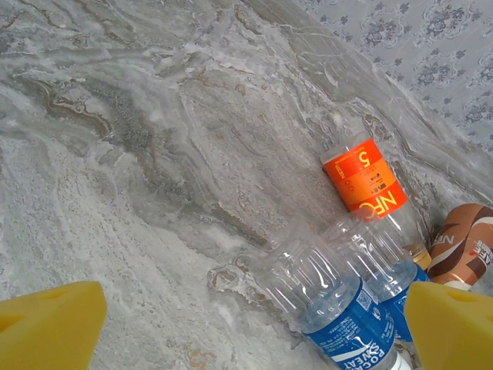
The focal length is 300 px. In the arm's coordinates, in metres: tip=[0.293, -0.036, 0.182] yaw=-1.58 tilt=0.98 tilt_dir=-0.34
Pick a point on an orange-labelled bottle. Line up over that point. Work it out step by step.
Orange-labelled bottle: pixel (363, 177)
Where the gripper would land: (160, 320)
Error right in the picture ≈ 0.175 m
Error up in the picture ≈ 0.133 m
Picture right, in the arm's axes = (cos(yaw), sin(yaw)) = (cos(-1.58), sin(-1.58)) = (-0.009, -1.000)
Picture up, in the arm's axes = (-sin(yaw), cos(yaw)) = (1.000, -0.009)
Move = error right × picture right + error up × picture up = 0.175 × (-0.009, -1.000) + 0.133 × (1.000, -0.009) = (0.131, -0.176) m
Target = tip + move = (0.293, -0.036) + (0.131, -0.176) = (0.424, -0.212) m
Length of the move = √(0.131² + (-0.176)²) = 0.219 m
Lined up already (within 0.02 m)? 0.219 ≥ 0.02, so no
